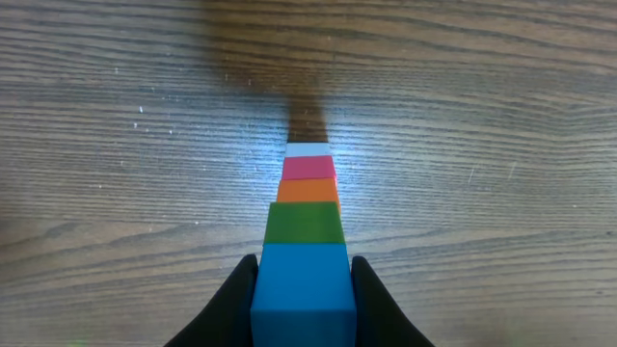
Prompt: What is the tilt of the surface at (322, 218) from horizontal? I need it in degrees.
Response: 89

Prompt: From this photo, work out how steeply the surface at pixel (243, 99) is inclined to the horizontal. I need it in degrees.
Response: 0

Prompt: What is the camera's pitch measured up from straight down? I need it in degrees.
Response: 25

